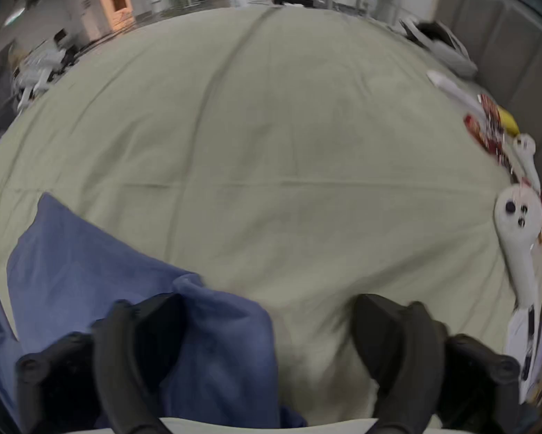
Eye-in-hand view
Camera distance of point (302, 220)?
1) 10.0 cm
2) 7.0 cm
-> 1) 10.0 cm
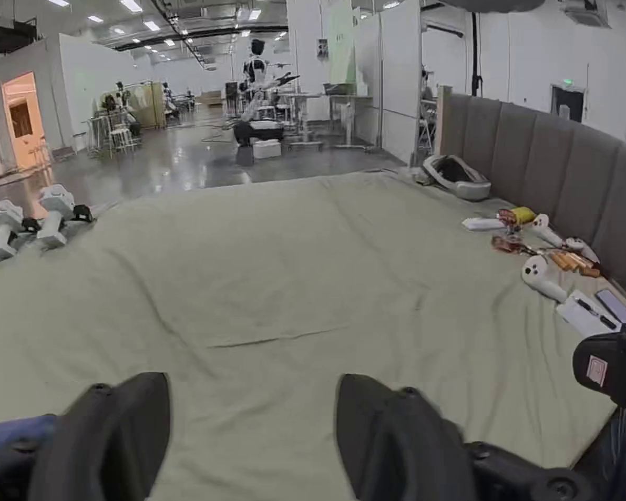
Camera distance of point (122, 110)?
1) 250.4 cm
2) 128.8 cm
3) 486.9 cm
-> 3) 486.9 cm
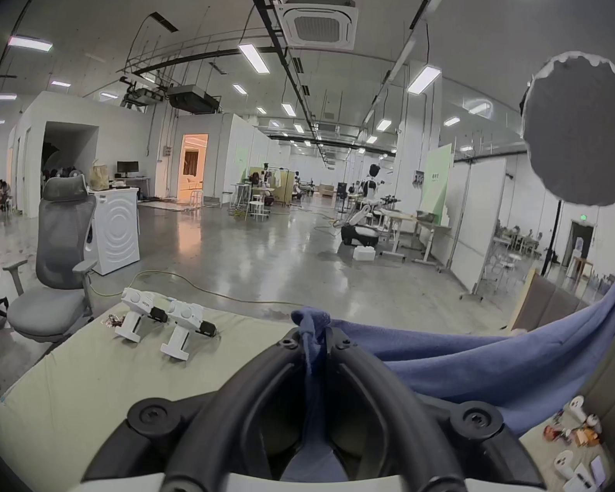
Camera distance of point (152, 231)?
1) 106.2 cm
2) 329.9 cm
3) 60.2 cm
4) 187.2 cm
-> 2) 329.9 cm
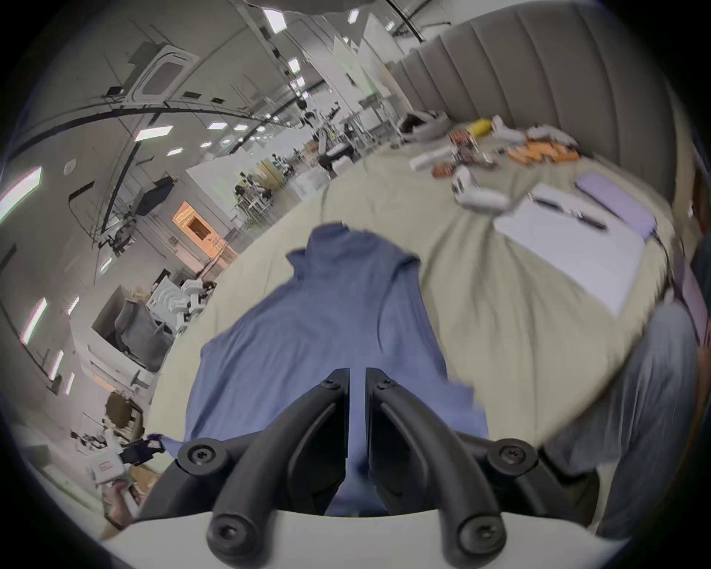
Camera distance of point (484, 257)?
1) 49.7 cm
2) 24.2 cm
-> 2) 24.2 cm
